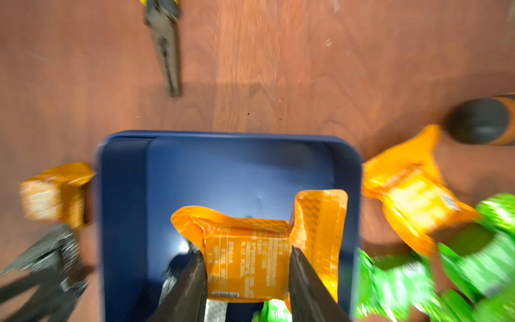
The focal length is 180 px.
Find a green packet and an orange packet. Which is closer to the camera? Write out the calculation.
Green packet: pixel (396, 285), depth ~ 15.4 cm
Orange packet: pixel (244, 246), depth ~ 8.0 cm
Comparison: 8.0 < 15.4
Closer to the camera: orange packet
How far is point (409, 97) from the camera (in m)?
0.163
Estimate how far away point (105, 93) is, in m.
0.189
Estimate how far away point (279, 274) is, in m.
0.083
